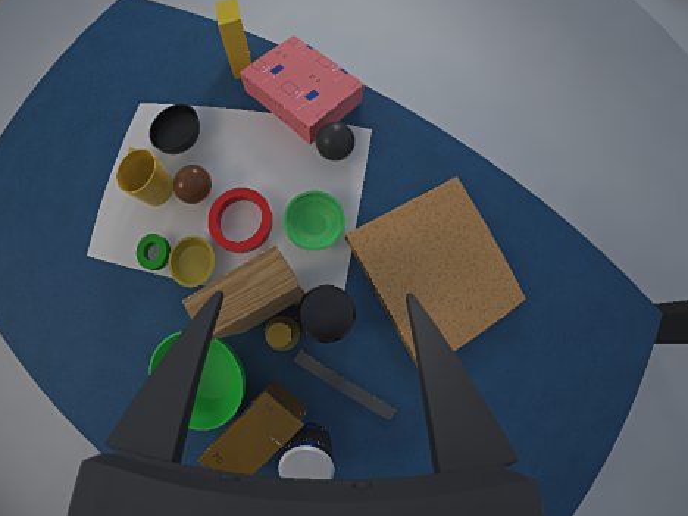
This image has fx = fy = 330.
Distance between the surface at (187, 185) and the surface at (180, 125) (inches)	6.8
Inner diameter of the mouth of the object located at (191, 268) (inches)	2.9
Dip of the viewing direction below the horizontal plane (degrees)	80
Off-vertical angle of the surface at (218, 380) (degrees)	90
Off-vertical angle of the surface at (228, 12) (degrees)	90
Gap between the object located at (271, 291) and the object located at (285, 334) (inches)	0.3
